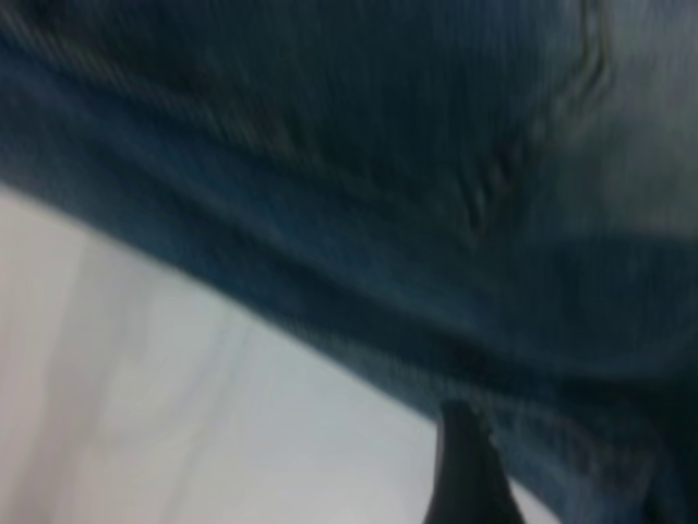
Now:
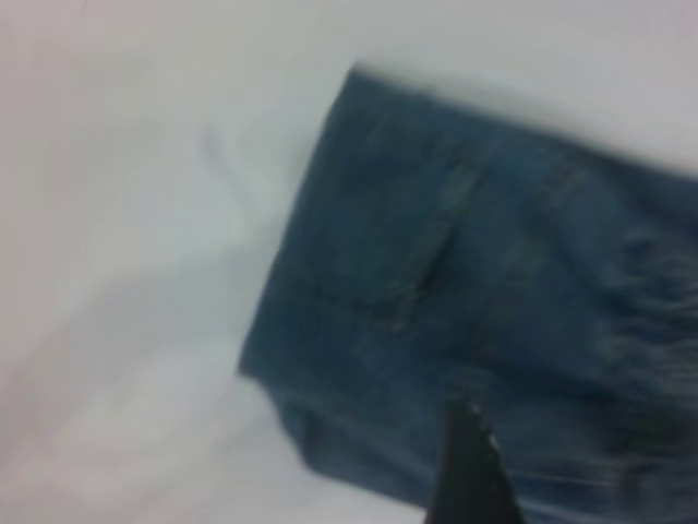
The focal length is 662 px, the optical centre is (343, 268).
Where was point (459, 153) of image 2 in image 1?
out of view
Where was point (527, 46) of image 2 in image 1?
out of view
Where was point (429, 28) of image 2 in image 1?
out of view
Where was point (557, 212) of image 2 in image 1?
out of view
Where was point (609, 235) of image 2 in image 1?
out of view
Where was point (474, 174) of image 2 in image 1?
out of view
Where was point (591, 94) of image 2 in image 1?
out of view
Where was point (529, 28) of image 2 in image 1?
out of view
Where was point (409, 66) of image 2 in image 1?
out of view
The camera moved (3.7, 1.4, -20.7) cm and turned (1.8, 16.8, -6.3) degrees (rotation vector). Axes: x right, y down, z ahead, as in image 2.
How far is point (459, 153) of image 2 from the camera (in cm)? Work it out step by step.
In image 1: out of view, so can't triangulate
Estimated depth: about 38.8 cm
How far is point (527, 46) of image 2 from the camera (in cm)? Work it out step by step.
In image 1: out of view, so can't triangulate
Estimated depth: about 38.9 cm
